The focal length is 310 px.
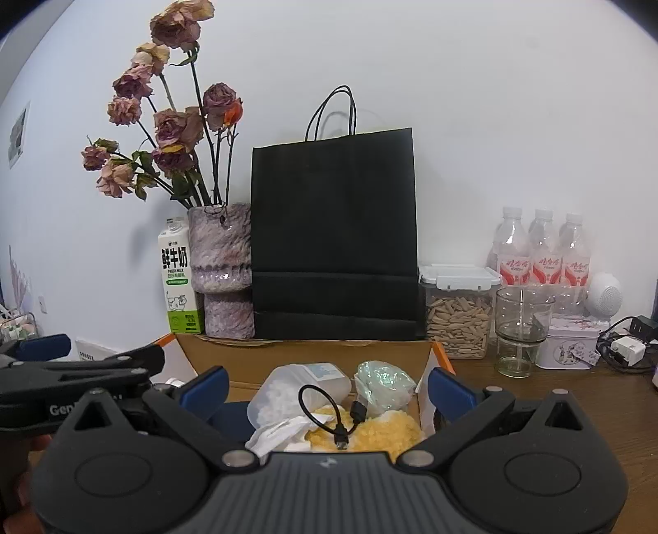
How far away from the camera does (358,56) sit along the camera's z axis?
0.433 m

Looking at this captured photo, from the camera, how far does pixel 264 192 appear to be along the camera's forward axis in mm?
442

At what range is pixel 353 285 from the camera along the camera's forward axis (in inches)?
16.98

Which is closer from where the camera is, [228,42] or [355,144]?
[355,144]

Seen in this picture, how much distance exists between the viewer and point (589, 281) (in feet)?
1.246

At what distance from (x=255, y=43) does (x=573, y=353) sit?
811mm

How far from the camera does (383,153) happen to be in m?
0.371

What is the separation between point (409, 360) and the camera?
32.5 cm

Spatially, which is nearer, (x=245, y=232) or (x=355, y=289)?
(x=355, y=289)

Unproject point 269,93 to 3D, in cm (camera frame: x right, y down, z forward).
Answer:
(-11.9, -39.7, 49.4)

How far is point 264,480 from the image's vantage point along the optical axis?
1.90 inches

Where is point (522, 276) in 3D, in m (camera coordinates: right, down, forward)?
(0.295, -0.031, 0.399)

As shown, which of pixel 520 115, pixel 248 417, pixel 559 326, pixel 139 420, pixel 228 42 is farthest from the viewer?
pixel 228 42

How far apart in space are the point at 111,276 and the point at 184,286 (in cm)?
43.6

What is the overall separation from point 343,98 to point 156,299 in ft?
2.126

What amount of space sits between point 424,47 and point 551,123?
266 mm

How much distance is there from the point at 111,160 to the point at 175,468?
54.2cm

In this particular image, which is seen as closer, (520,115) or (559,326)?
(559,326)

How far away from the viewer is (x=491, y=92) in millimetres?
388

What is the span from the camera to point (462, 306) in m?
0.395

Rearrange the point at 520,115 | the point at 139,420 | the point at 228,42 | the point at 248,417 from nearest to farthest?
the point at 139,420 → the point at 248,417 → the point at 520,115 → the point at 228,42

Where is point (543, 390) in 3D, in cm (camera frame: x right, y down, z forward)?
(27.0, 11.9, 30.4)

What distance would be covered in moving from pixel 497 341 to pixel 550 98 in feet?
1.485
